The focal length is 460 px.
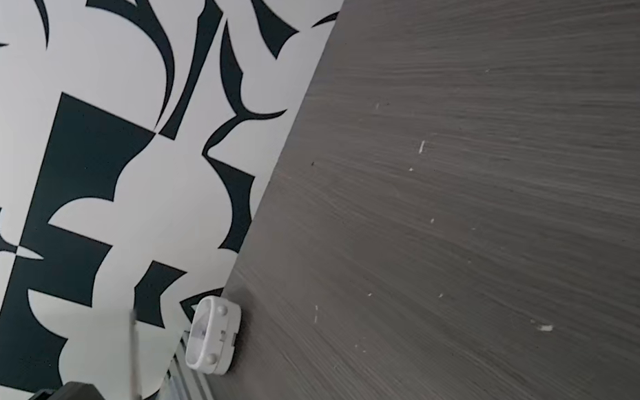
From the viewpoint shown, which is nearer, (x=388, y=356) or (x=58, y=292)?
(x=388, y=356)

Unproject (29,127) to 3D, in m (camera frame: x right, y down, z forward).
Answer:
(-0.372, -0.097, 0.547)

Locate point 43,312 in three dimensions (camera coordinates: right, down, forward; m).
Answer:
(-0.403, 0.149, 0.596)

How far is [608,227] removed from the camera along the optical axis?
305mm

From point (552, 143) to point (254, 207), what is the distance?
0.443m

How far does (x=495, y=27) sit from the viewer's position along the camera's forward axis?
42.8cm

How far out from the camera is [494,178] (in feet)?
1.222

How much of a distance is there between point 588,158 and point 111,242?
536 millimetres

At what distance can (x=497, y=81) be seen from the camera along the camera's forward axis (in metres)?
0.405

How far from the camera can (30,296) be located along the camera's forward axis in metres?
0.583

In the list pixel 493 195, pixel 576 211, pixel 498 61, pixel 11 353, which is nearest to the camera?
pixel 576 211

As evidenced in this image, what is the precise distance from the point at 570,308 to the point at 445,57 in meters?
0.231

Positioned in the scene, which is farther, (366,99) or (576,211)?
(366,99)

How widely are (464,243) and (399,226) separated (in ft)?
0.215

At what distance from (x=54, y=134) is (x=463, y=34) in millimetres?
463

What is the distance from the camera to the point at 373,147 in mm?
491

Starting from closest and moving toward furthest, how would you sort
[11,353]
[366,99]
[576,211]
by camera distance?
[576,211] → [366,99] → [11,353]

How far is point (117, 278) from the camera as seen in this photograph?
64.3 cm

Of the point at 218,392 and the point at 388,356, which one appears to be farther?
the point at 218,392

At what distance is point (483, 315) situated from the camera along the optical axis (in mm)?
334

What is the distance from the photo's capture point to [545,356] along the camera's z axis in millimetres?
298

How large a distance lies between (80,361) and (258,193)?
375 mm

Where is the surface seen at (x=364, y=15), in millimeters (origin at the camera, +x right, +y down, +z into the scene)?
(37, -186, 596)
